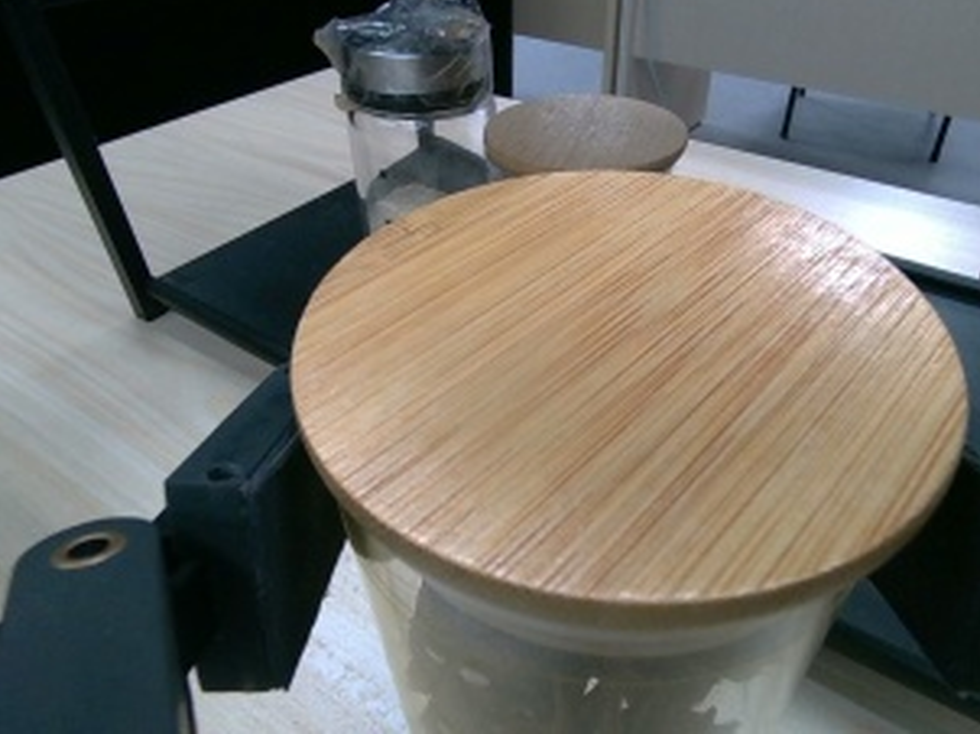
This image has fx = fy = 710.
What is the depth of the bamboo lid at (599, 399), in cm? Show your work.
Physical span ≈ 5.5 cm
Endpoints: (293, 399), (965, 399)
Span in the image = 965 - 293 = 672 px
Distance from the camera = focal length * physical span / span in the image = 710 * 5.5 / 672 = 5.8 cm
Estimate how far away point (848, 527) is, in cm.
4.8
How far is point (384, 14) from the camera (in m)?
0.265
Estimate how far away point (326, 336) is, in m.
0.062
